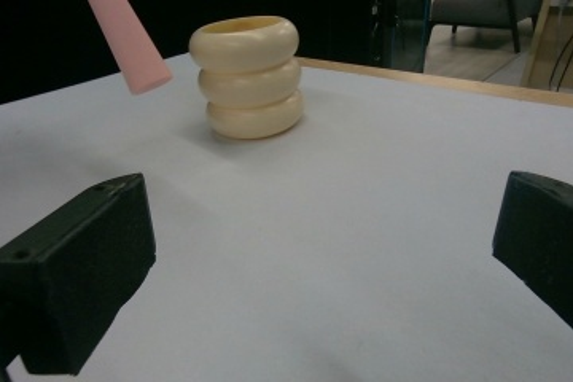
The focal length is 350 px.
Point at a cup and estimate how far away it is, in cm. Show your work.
Position in the image: (252, 75)
Endpoints: (198, 81), (300, 74)
Size in the image = √((300 - 198)² + (81 - 74)²) = 102 px
Real size ≈ 9.7 cm
Depth = focal length · real size / size in the image = 350 · 9.7 / 102 = 33.3 cm
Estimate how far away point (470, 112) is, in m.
0.354
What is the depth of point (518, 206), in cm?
8.2
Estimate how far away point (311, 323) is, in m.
0.170
